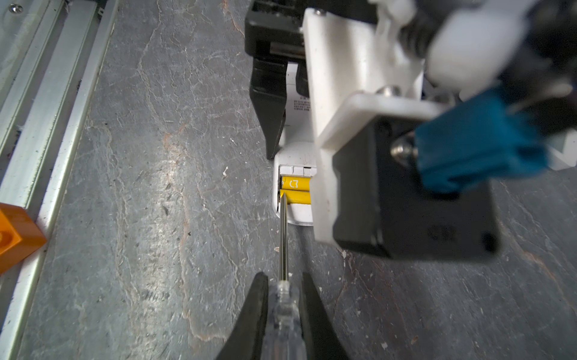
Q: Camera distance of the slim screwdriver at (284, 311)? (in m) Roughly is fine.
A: Around 0.07 metres.
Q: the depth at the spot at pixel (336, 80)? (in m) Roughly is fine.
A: Close to 0.08 metres.
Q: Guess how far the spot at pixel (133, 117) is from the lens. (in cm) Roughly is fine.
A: The camera is 18 centimetres from the spot at pixel (133, 117).
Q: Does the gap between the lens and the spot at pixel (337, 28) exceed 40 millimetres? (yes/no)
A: yes
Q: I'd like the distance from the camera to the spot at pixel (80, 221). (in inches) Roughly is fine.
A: Roughly 6 inches from the viewpoint.
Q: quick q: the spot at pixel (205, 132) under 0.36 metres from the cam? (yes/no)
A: yes
